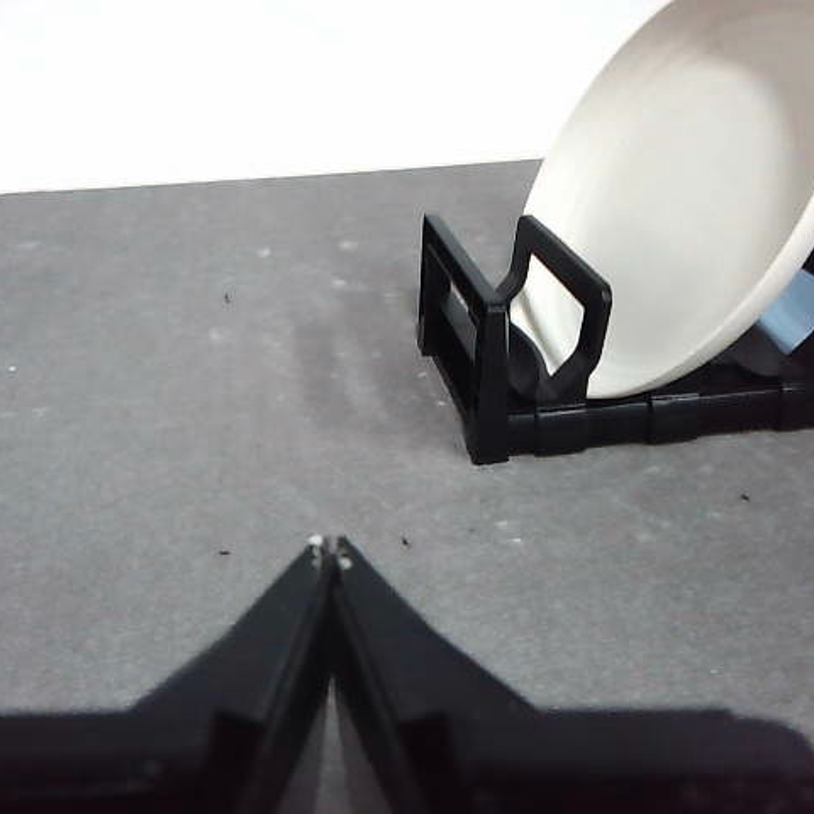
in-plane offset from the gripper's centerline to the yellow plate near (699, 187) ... Right by 170 millimetres / up by 42 millimetres.
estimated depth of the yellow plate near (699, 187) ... 356 millimetres.
